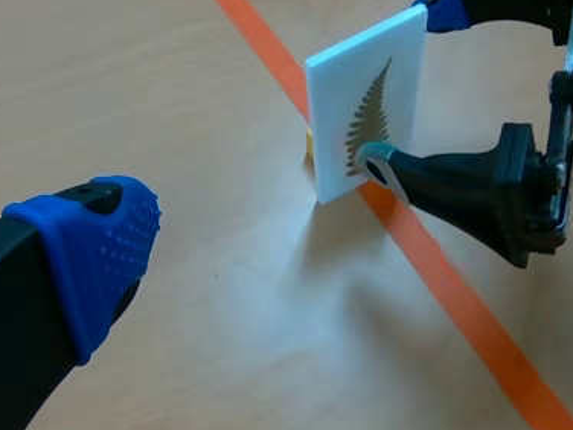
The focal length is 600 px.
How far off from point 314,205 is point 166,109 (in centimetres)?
11.1

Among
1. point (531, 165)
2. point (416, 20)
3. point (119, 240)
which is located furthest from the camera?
point (416, 20)

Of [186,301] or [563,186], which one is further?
[186,301]

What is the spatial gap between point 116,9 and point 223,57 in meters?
0.088

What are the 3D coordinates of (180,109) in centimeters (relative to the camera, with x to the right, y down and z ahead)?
(-6.3, -6.4, 36.5)

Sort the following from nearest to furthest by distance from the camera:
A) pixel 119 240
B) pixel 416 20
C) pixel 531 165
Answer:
pixel 119 240
pixel 531 165
pixel 416 20

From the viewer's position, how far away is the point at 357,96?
0.892 ft

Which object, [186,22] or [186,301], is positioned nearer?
[186,301]

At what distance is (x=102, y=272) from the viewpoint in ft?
0.339

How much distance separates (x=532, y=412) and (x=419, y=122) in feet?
0.566

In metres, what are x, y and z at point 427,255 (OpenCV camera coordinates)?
(0.074, 0.021, 0.311)

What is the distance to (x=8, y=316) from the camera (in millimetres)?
85

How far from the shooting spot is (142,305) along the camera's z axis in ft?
0.992

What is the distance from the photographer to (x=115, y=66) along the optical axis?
0.385m

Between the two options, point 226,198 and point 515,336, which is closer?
point 515,336

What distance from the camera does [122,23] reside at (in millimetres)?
405

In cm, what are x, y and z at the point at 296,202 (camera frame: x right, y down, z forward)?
(0.6, -0.7, 33.0)

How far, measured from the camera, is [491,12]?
0.874ft

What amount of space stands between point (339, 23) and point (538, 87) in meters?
0.139

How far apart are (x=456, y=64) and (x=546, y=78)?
59 mm

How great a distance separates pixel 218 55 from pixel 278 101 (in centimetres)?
5.5

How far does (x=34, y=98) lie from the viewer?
1.224 ft

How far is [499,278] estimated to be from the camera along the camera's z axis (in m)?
0.302
